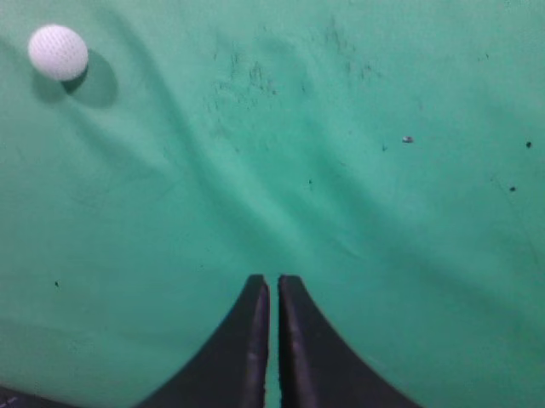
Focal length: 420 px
the surface at x=327, y=65 camera distance (meters) = 0.30
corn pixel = no corn visible
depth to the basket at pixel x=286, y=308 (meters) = not found
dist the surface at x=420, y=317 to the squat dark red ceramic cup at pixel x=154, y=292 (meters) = not in view
